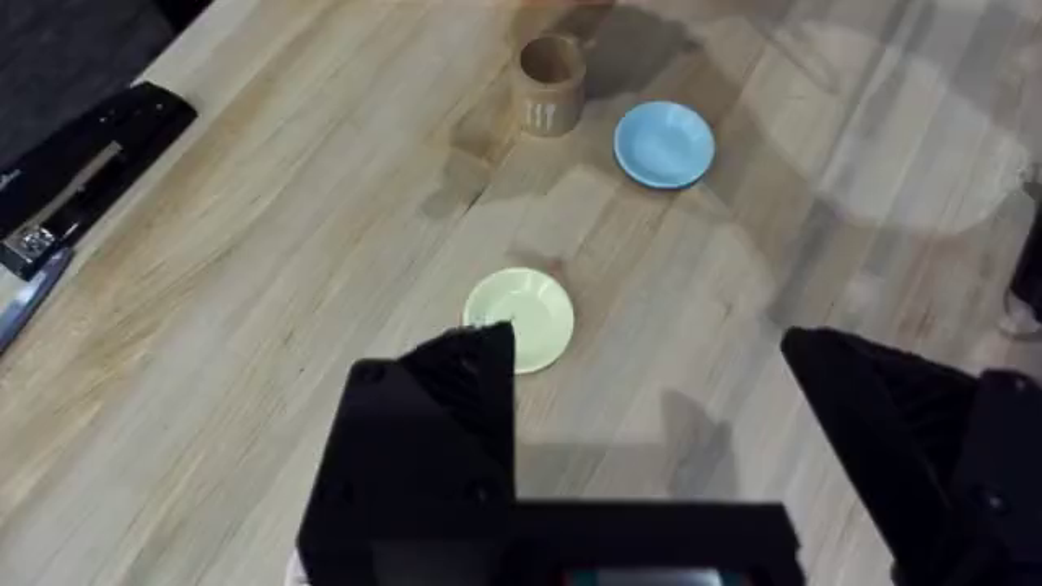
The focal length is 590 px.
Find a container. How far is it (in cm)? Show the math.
Pixel: (552, 85)
Opposite edges: (551, 33), (551, 135)
Apparent size = 135 − 33 = 102 px
Real size ≈ 7.6 cm
Distance = focal length × real size / apparent size = 590 × 7.6 / 102 = 44.0 cm
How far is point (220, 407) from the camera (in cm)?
41.8
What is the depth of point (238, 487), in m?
0.400
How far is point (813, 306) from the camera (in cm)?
43.7
